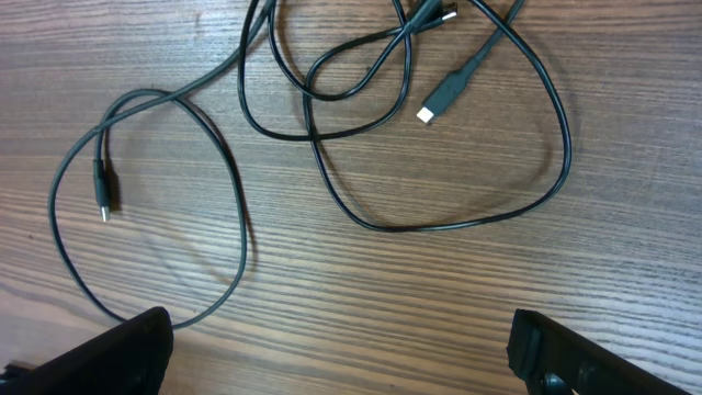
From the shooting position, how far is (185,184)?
260 mm

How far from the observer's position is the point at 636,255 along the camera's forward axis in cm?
20.1

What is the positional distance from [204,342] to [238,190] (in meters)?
0.162

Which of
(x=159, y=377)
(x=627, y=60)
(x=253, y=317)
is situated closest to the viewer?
(x=159, y=377)

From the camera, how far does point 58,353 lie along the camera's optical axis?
0.387 m

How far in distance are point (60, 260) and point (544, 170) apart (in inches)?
15.93

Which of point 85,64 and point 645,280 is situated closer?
point 645,280

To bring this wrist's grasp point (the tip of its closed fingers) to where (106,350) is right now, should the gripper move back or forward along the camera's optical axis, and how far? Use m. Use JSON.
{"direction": "back", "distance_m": 0.026}

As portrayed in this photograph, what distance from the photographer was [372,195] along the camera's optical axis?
0.228 metres

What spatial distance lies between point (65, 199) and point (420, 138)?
11.65 inches

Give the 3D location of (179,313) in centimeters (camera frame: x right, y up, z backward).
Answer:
(-14.9, -10.3, -31.3)

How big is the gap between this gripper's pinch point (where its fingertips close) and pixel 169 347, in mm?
47

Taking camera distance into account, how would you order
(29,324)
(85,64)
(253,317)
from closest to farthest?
(85,64), (253,317), (29,324)

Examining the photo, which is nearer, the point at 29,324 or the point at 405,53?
the point at 405,53

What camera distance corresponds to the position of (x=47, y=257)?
330mm

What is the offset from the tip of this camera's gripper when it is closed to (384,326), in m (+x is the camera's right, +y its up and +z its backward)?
(0.027, -0.061, -0.168)

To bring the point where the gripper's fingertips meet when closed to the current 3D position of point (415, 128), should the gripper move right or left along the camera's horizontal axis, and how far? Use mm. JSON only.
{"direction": "right", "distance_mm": 39}

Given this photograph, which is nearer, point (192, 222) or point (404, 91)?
point (404, 91)

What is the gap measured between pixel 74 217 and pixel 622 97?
0.398 metres

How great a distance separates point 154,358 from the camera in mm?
86

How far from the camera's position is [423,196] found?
0.220 meters

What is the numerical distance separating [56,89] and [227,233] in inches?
6.40

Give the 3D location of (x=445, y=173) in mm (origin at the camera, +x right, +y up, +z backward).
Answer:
(58, 14, -211)

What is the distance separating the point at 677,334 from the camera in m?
0.212

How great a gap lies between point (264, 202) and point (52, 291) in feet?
0.885

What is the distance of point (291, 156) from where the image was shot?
23.1 centimetres

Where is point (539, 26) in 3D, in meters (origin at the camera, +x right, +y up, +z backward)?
(0.094, 0.084, -0.173)
